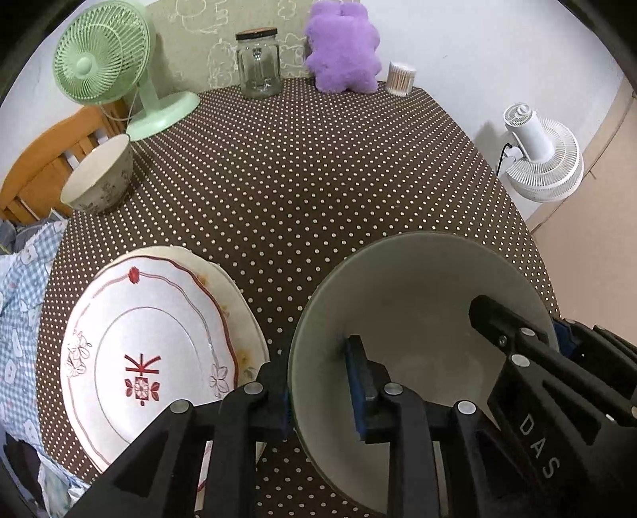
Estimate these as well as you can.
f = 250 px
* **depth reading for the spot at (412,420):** 61 mm
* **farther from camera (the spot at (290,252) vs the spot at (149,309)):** the spot at (290,252)
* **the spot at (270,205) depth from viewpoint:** 236 mm
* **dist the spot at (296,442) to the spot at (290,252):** 157 mm
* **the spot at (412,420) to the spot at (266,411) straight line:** 47 mm
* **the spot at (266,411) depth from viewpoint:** 71 mm
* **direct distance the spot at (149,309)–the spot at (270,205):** 151 mm
